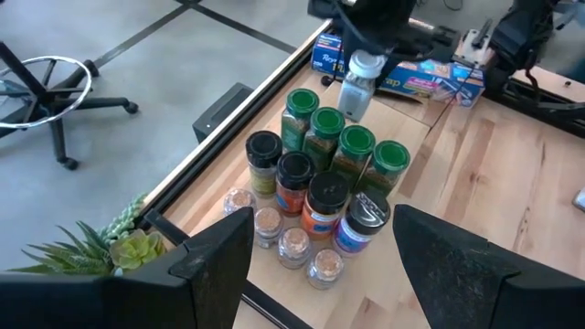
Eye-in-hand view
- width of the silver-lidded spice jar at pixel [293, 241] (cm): 3.7
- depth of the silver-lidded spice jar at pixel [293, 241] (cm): 34.1
